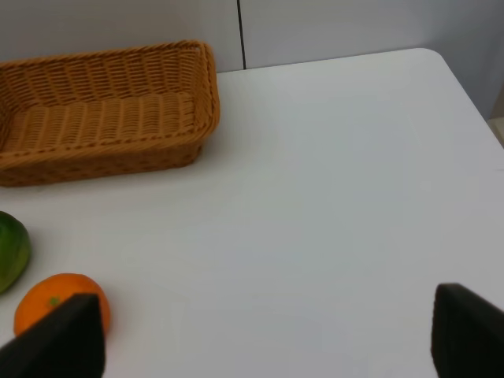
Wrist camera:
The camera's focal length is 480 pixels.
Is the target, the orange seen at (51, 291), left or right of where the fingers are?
left
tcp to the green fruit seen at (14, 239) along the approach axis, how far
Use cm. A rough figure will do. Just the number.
29
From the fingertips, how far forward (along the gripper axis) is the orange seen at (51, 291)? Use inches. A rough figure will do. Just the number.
9
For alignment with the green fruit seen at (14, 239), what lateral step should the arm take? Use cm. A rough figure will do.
left by 21
